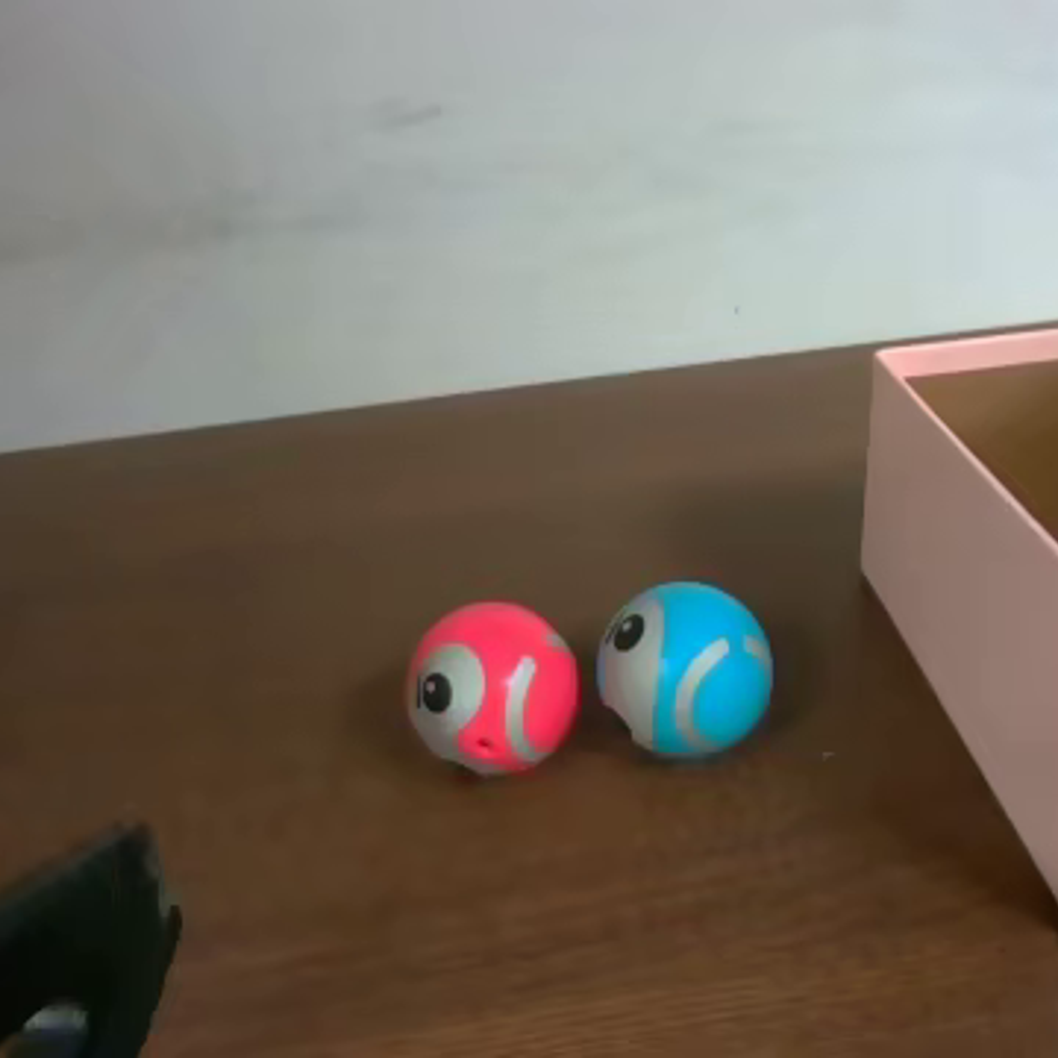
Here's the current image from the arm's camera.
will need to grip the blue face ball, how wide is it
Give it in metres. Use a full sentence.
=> The blue face ball is approximately 0.052 m in width.
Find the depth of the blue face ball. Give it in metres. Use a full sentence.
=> Measured from the camera, the blue face ball is 0.302 m away.
